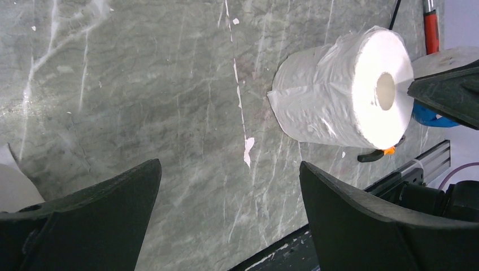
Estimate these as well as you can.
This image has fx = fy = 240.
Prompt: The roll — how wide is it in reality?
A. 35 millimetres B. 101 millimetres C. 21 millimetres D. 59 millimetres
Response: B

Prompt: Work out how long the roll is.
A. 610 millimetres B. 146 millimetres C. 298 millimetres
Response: B

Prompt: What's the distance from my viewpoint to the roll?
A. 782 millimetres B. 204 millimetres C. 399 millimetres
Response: B

